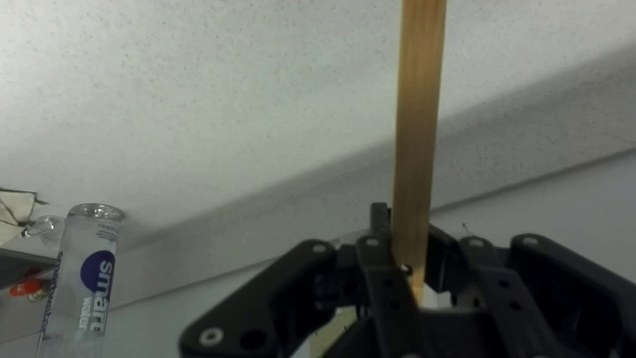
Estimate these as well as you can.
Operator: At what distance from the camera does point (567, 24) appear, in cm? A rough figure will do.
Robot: roughly 37 centimetres
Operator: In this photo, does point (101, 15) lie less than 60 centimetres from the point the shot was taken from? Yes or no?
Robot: yes
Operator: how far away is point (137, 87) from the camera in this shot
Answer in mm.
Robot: roughly 369 millimetres
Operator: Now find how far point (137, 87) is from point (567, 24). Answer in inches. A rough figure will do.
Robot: roughly 17 inches
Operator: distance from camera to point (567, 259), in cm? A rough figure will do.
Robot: roughly 12 centimetres
